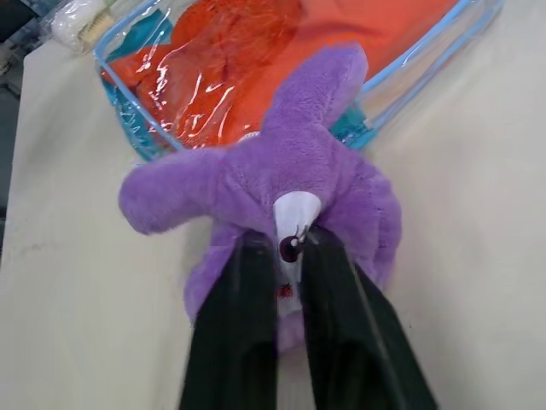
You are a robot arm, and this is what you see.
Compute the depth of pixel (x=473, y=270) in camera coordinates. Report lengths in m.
Around 0.115 meters.
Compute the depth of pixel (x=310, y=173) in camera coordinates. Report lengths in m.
Around 0.094 meters.
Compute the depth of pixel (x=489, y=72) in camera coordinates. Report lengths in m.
Around 0.154 meters.
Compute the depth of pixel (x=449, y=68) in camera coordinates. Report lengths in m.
Around 0.162 meters.
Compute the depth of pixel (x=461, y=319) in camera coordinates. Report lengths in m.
Around 0.109 meters.
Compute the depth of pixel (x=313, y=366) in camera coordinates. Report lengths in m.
Around 0.073 meters.
